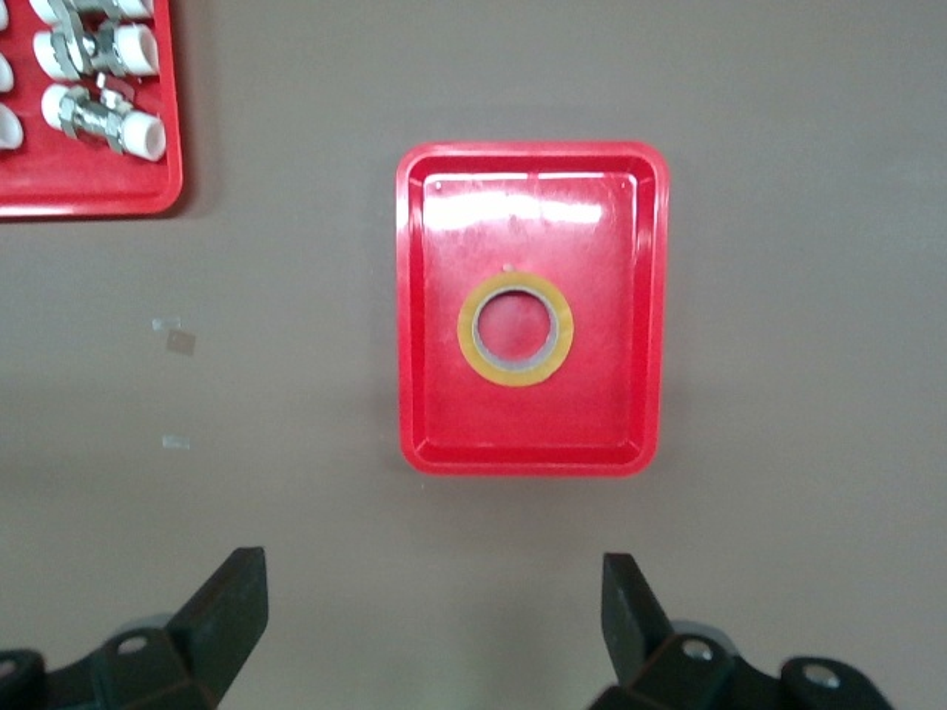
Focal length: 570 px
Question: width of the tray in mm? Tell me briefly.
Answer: My estimate is 261 millimetres.

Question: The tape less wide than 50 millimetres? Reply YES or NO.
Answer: NO

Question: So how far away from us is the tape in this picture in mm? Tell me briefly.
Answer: Approximately 597 millimetres.

